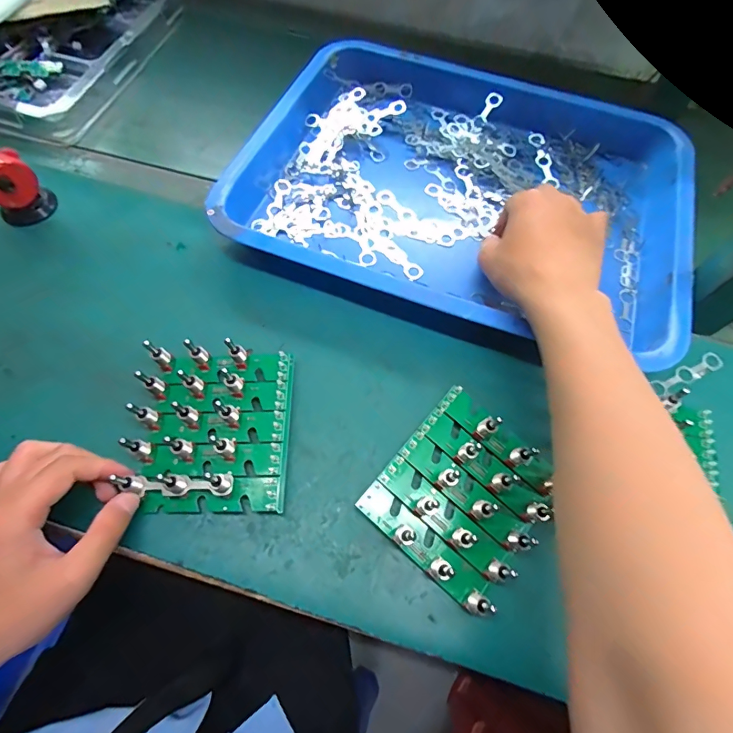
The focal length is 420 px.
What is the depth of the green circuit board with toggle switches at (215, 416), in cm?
31.7
